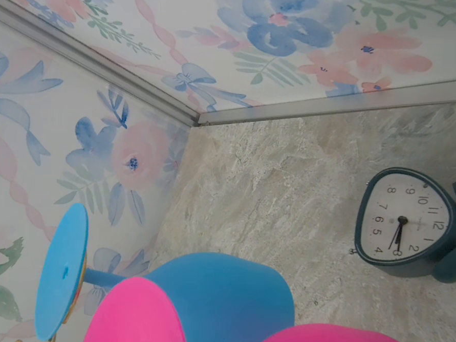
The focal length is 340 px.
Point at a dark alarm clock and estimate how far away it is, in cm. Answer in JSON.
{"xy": [417, 231], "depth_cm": 28.9}
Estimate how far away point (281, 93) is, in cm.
53.4
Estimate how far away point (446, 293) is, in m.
0.30
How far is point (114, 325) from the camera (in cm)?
12.6
